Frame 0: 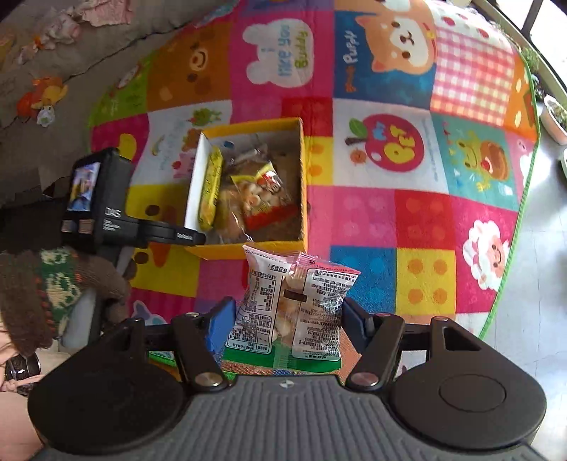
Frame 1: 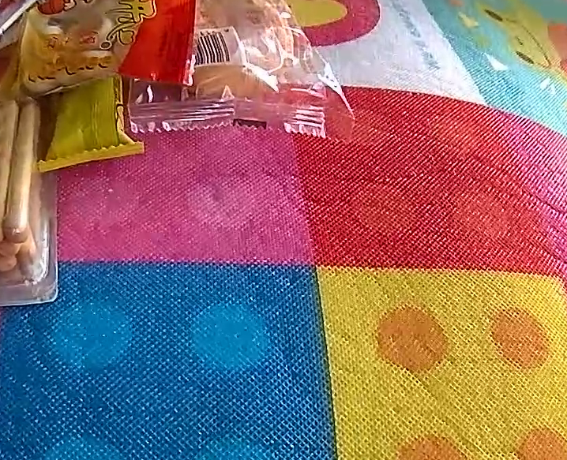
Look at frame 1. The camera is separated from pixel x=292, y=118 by 0.238 m.
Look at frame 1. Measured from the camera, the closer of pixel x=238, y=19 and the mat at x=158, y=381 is the mat at x=158, y=381.
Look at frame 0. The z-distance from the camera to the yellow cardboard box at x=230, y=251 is 0.359 m.
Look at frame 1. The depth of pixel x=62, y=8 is 0.213 m.
